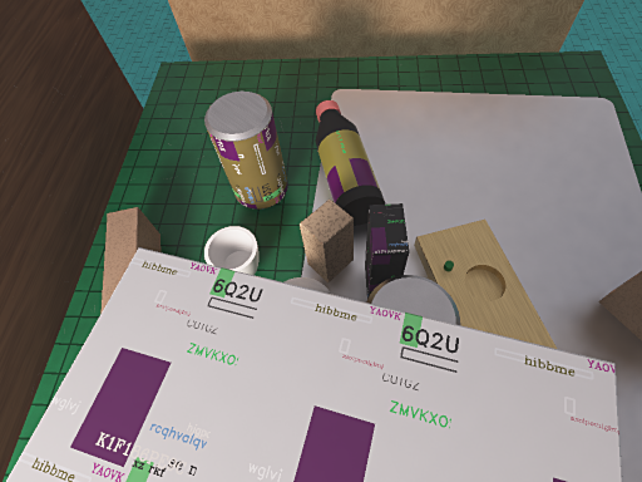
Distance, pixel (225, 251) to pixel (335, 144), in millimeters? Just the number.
170

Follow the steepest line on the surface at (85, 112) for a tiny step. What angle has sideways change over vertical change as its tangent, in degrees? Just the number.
0

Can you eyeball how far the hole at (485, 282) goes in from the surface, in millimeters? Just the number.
10

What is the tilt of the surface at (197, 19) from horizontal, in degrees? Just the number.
90

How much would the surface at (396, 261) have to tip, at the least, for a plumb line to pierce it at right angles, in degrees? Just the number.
90

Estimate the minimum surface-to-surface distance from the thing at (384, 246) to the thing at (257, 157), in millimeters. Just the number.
129

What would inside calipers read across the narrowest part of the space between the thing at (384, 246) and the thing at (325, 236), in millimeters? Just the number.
14

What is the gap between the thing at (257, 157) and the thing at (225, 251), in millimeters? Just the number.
47

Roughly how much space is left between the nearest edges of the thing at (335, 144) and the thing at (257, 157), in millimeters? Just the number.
44

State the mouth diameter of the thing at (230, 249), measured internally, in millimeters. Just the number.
46

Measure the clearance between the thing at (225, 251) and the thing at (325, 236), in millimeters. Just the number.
48

